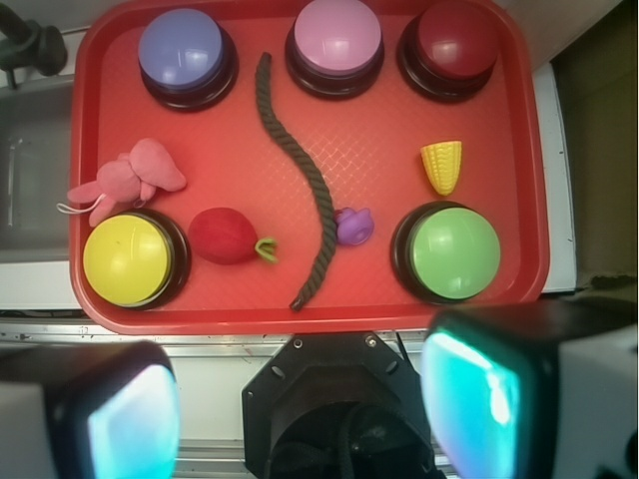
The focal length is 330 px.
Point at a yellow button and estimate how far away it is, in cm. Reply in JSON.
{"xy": [127, 256], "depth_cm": 24.6}
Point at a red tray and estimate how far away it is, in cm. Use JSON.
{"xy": [362, 140], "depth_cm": 28.6}
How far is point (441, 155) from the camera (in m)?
0.262
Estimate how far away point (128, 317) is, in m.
0.274
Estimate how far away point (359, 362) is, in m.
0.276
